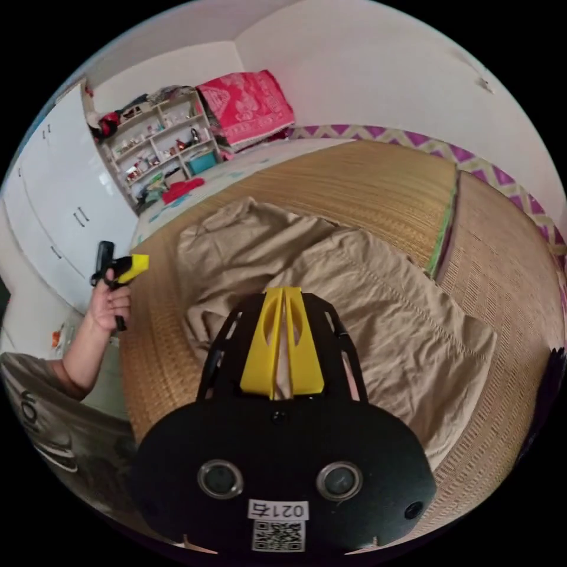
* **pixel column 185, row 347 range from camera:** 337 mm.
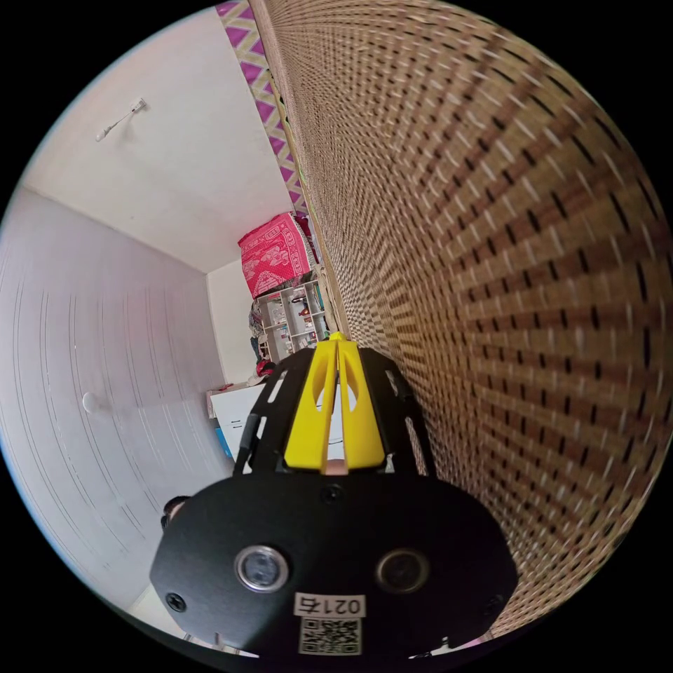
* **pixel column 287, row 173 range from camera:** 1783 mm.
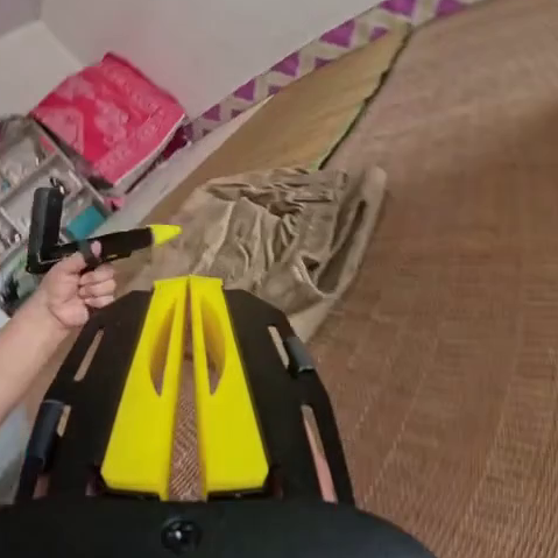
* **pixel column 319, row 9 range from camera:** 1703 mm.
